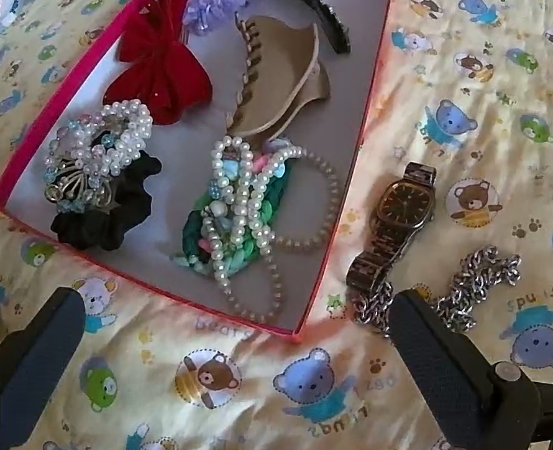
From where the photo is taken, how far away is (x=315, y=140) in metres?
0.214

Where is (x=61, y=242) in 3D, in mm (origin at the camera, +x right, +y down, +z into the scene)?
(-120, 13, 191)

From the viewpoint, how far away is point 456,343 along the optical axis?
82mm

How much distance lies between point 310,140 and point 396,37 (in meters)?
0.114

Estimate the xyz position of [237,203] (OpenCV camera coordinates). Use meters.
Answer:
(-0.018, -0.010, 0.178)

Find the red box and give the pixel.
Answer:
[371,66]

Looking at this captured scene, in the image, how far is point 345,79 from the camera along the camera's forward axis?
229 mm

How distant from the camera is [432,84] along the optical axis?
0.739ft

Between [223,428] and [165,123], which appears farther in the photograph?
[165,123]

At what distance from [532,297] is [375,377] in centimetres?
8.4

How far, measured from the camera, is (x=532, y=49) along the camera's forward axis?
0.728 ft

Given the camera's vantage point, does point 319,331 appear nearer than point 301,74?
Yes

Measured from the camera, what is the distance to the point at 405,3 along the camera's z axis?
0.259 m

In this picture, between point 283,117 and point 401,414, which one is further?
point 283,117

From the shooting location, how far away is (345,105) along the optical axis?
0.723 ft

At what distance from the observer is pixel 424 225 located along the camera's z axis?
187 millimetres

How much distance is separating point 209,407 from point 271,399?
2.8cm

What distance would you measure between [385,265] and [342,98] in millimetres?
107
